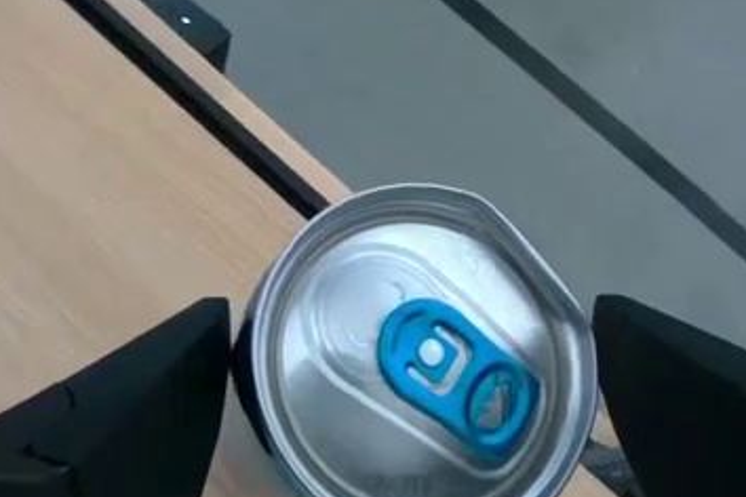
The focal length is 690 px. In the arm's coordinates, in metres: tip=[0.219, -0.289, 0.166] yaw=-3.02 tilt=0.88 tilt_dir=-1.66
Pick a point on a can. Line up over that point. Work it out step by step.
Can: at (414, 346)
Going straight down, the gripper lands at: (421, 320)
Gap right in the picture ≈ -0.001 m
Gap up in the picture ≈ -0.004 m
Picture right, in the arm's axes = (cos(yaw), sin(yaw)) = (cos(-3.02), sin(-3.02)) = (-0.993, -0.121)
Picture up, in the arm's axes = (-sin(yaw), cos(yaw)) = (0.121, -0.993)
Move = gap right × picture right + gap up × picture up = -0.001 × (-0.993, -0.121) + (-0.004) × (0.121, -0.993) = (0.001, 0.004) m
Goal = tip + move = (0.219, -0.289) + (0.001, 0.004) = (0.220, -0.285) m
Length of the move = √(0.001² + 0.004²) = 0.004 m
Lined up before the move (within 0.02 m)? 0.004 < 0.02, so yes
